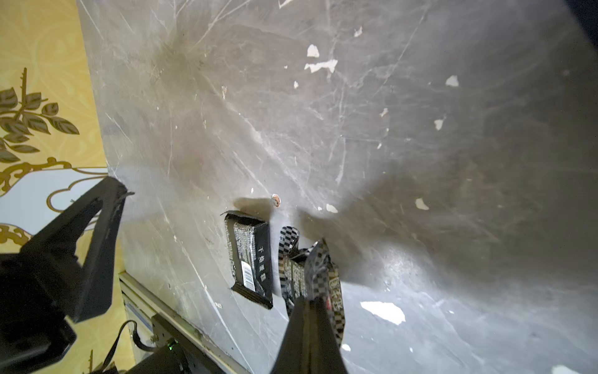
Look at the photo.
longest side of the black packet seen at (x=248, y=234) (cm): 7.5
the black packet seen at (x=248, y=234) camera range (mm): 169
